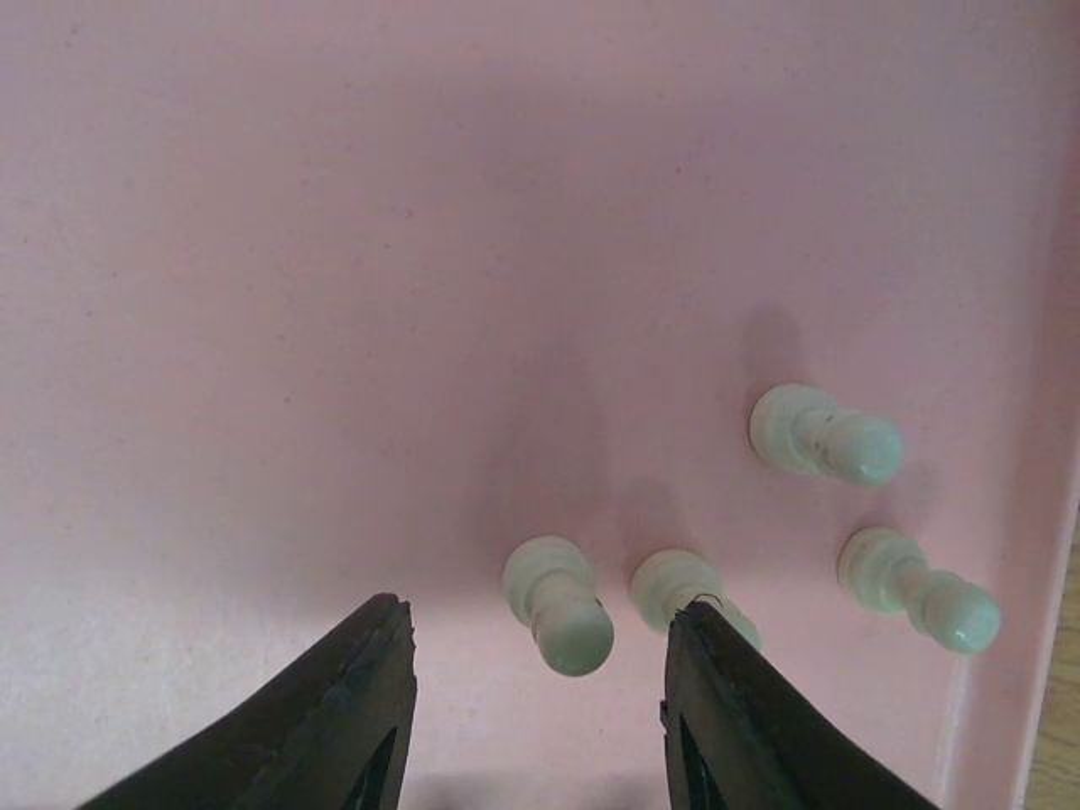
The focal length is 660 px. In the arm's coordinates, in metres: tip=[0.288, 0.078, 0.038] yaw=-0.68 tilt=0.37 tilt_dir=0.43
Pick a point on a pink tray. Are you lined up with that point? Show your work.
Pink tray: pixel (388, 291)
Spot straight below the gripper: (546, 633)
Gap right in the picture ≈ -0.022 m
Gap up in the picture ≈ 0.050 m
Picture right, in the arm's axes = (cos(yaw), sin(yaw)) = (cos(-0.68), sin(-0.68)) = (0.778, -0.629)
Picture up, in the arm's axes = (-sin(yaw), cos(yaw)) = (0.629, 0.778)
Move = gap right × picture right + gap up × picture up = -0.022 × (0.778, -0.629) + 0.050 × (0.629, 0.778) = (0.014, 0.053) m
New position = tip + move = (0.288, 0.078) + (0.014, 0.053) = (0.302, 0.131) m
Distance to move = √(0.014² + 0.053²) = 0.055 m
Lined up (within 0.02 m)? 0.055 ≥ 0.02, so no
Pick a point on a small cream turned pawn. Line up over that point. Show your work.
Small cream turned pawn: pixel (886, 574)
Spot straight below the gripper: (546, 633)
Gap right in the picture ≈ 0.066 m
Gap up in the picture ≈ -0.001 m
Picture right, in the arm's axes = (cos(yaw), sin(yaw)) = (cos(-0.68), sin(-0.68)) = (0.778, -0.629)
Picture up, in the arm's axes = (-sin(yaw), cos(yaw)) = (0.629, 0.778)
Move = gap right × picture right + gap up × picture up = 0.066 × (0.778, -0.629) + (-0.001) × (0.629, 0.778) = (0.051, -0.042) m
New position = tip + move = (0.288, 0.078) + (0.051, -0.042) = (0.339, 0.036) m
Distance to move = √(0.051² + (-0.042)²) = 0.066 m
Lined up before the move (within 0.02 m)? 0.066 ≥ 0.02, so no
